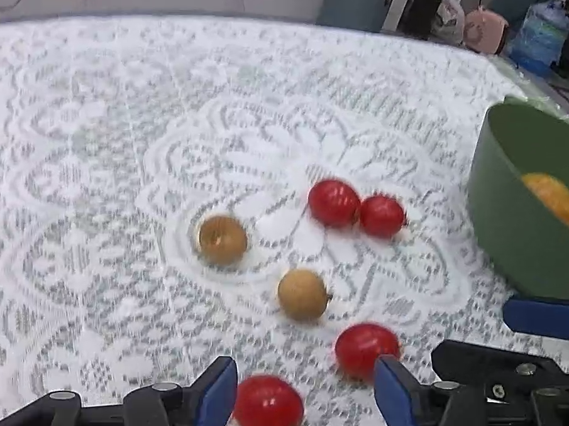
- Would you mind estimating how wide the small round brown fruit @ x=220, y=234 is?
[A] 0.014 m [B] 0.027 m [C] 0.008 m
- [B]
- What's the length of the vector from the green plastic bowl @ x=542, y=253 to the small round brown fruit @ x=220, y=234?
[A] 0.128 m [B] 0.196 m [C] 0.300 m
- [B]
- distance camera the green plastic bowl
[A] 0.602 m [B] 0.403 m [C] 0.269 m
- [C]
